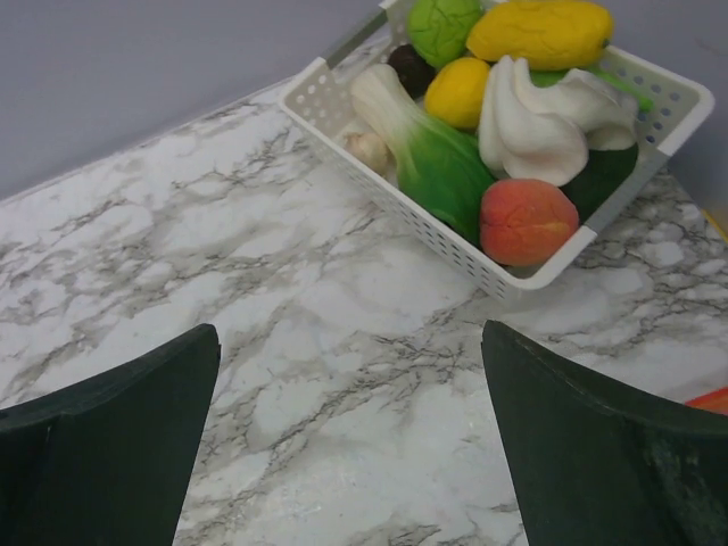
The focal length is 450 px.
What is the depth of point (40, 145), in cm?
52.9
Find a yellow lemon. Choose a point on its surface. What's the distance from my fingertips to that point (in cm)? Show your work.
Where the fingertips would meet: at (348, 334), depth ≈ 14.9 cm
Yellow lemon: at (453, 97), depth ≈ 39.0 cm
Ahead = object depth - fingertip depth = 39.0 - 14.9 = 24.1 cm
Right of the fingertips ≈ 8.2 cm
Down from the fingertips ≈ -17.6 cm
Total distance = √(ahead² + right² + down²) = √(24.1² + 8.2² + (-17.6)²) = 30.9 cm
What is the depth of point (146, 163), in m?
0.541
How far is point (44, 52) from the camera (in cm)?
44.5
